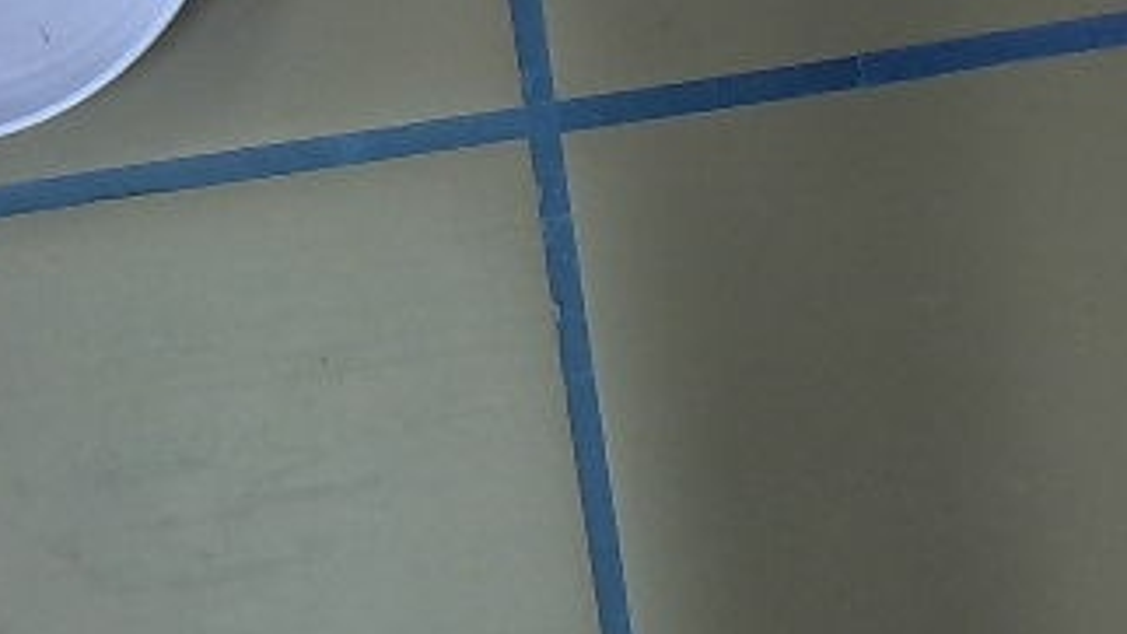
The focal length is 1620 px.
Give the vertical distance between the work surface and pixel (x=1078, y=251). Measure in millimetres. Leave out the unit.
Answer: 0
